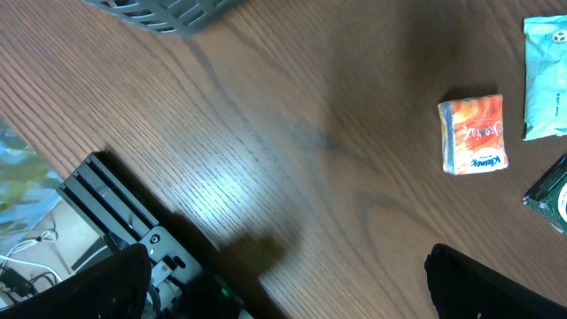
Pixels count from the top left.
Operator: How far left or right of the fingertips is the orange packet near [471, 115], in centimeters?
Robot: right: 17.5 cm
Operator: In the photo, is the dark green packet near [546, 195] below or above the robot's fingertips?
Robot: above
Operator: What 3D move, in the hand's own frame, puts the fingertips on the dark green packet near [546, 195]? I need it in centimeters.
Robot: right: 26.3 cm, down: 8.6 cm, forward: 17.2 cm
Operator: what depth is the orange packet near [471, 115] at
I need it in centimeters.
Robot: 26.9 cm
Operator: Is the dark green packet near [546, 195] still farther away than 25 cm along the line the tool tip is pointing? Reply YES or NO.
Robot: NO
